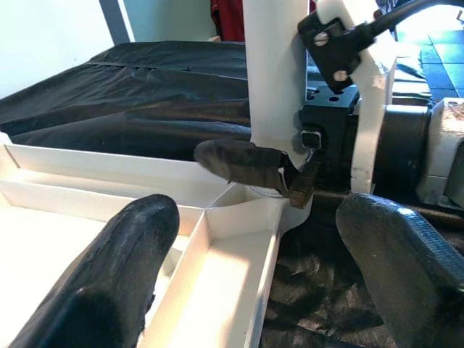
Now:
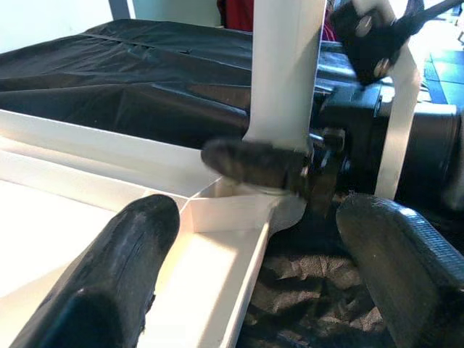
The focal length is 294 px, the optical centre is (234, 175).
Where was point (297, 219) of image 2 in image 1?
[305, 217]
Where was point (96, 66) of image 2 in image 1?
[104, 93]
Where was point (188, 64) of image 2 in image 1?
[189, 81]
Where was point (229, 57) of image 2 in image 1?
[228, 70]
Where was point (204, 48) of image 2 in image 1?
[203, 63]
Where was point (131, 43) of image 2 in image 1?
[134, 67]
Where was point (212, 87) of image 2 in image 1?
[215, 101]
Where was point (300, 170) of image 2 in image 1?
moved
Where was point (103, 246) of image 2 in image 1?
on the gripper
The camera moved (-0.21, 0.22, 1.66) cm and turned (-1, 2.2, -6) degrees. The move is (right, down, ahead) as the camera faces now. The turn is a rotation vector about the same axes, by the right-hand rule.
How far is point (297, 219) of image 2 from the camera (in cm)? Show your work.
In image 1: (305, 217)
Lens distortion: small
With the camera's turn undone = (305, 217) rotated by (1, -2.2, 6) degrees = (289, 218)
Shift in x = 289 − 297 = -8 px, too small to triangulate
Estimated depth ≈ 19.0 cm
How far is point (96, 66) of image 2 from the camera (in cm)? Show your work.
In image 1: (104, 93)
Lens distortion: small
With the camera's turn undone = (104, 93) rotated by (1, -2.2, 6) degrees = (99, 72)
Shift in y = 72 − 66 = 6 px, too small to triangulate
Estimated depth ≈ 40.0 cm
